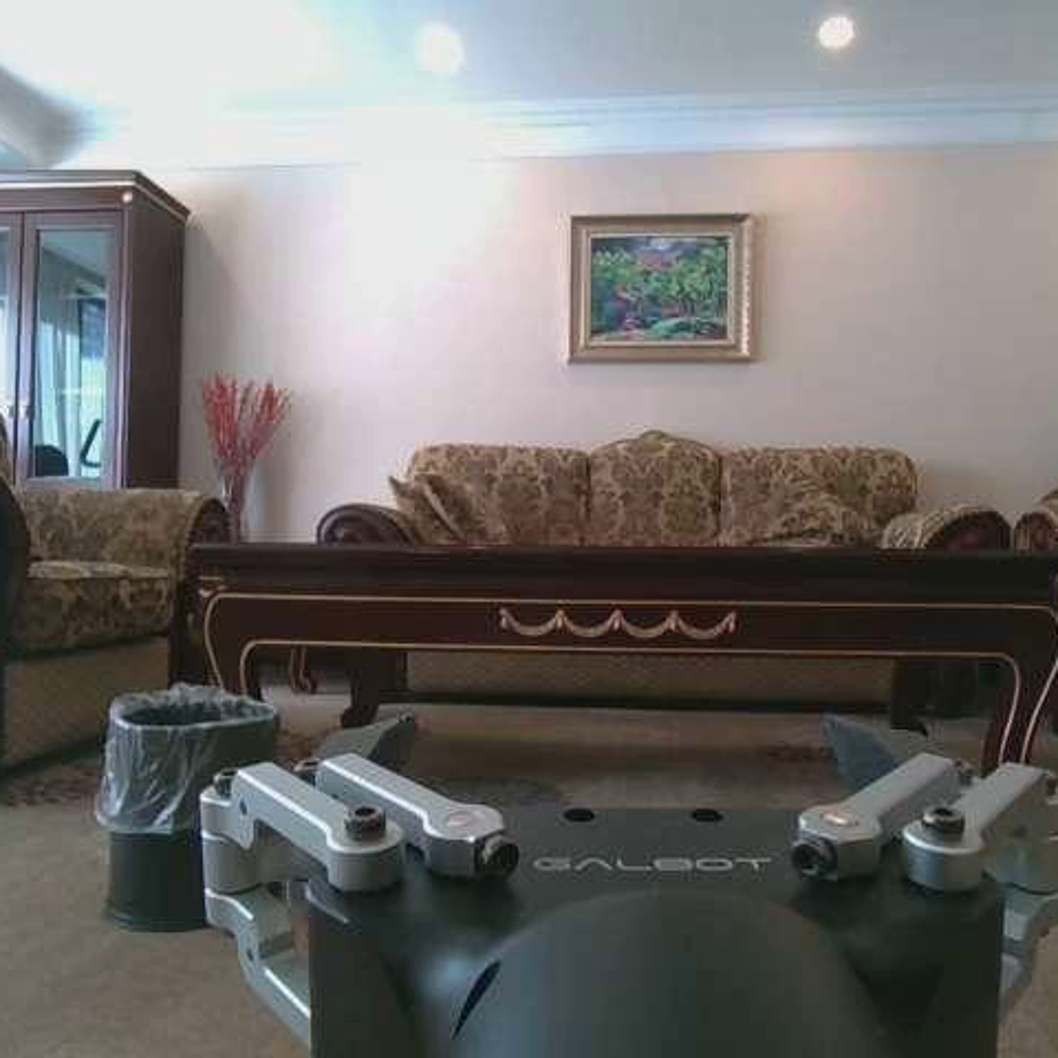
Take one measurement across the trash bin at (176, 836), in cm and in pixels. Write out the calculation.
Actual span: about 33.8 cm
Opposite edges: (164, 928), (198, 686)
Span in pixels = sqrt((198 - 164)^2 + (928 - 686)^2) = 244 px
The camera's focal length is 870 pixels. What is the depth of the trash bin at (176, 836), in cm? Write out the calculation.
Distance from the camera = focal length * actual span / span in pixels = 870 * 33.8 / 244 = 120.5 cm
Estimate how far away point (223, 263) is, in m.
3.962
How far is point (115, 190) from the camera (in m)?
3.543
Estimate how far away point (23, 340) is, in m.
3.580
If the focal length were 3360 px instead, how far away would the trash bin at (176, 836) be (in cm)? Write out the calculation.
Distance from the camera = focal length * actual span / span in pixels = 3360 * 33.8 / 244 = 465.4 cm
